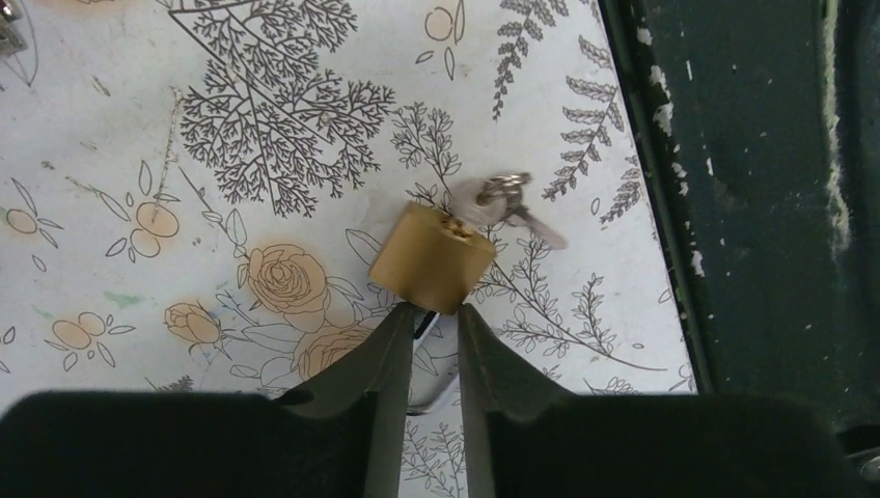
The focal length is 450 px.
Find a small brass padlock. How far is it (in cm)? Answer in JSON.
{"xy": [435, 258], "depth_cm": 12.8}
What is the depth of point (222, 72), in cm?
11.8
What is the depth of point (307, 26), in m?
0.11
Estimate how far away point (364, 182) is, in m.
0.13
